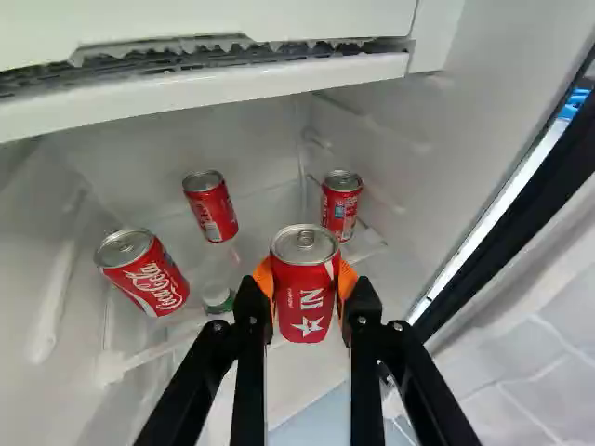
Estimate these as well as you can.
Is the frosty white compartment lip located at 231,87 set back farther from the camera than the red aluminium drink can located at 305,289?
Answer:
No
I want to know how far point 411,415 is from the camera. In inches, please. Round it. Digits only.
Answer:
4
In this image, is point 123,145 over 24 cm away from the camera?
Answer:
Yes
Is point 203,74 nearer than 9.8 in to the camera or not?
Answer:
Yes
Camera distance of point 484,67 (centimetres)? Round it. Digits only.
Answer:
17
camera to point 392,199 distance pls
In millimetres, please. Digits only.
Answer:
306
